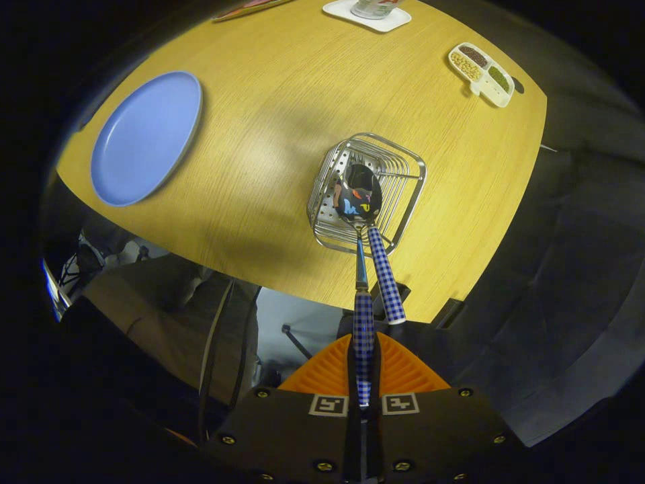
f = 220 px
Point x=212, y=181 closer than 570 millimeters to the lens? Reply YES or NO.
YES

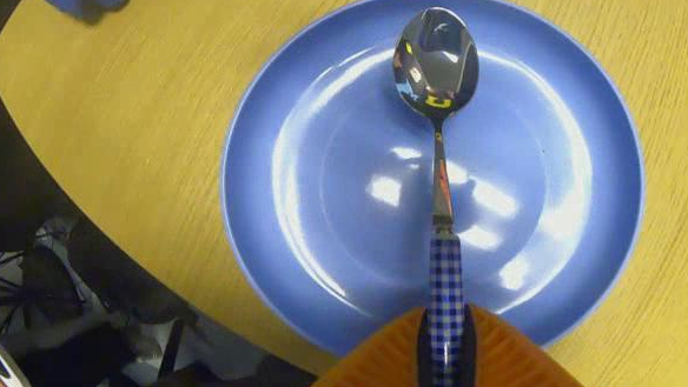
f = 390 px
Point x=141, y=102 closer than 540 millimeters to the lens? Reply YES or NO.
YES

